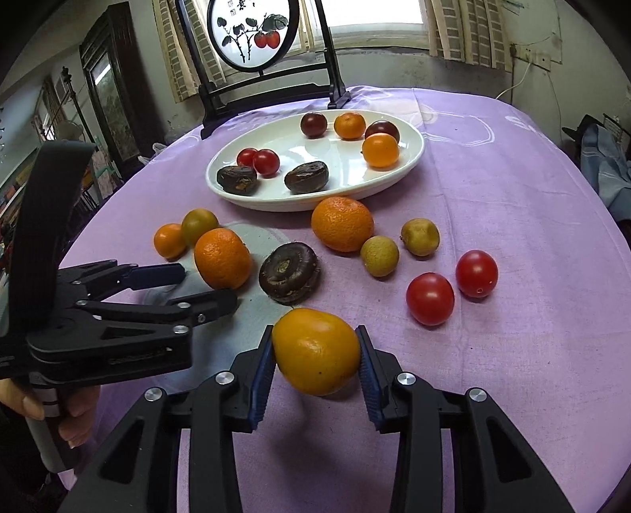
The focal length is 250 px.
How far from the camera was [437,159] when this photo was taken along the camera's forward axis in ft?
0.805

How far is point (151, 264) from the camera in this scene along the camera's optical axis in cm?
22.2

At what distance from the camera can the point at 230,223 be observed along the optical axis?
235 millimetres

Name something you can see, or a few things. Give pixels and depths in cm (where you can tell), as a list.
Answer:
- purple tablecloth (514, 357): 9.7 cm
- small yellow-orange citrus (315, 351): 9.1 cm
- black stand (251, 34)

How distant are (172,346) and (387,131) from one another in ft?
0.907

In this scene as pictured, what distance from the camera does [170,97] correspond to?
3.722 feet

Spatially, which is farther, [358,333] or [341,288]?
[341,288]

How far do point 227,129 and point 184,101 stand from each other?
44.20 inches

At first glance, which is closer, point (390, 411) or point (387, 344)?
point (390, 411)

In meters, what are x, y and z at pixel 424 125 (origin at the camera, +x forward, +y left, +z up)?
(0.312, -0.167, 0.204)

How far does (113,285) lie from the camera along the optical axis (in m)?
0.137

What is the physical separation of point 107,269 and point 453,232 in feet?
0.883

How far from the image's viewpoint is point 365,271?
16.5cm

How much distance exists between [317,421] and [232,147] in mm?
335

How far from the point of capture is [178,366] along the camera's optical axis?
0.293 ft

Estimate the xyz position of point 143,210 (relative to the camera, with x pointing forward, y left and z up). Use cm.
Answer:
(31.9, 27.5, 7.7)

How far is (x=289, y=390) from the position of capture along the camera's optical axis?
0.393 ft

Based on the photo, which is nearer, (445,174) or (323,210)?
(323,210)
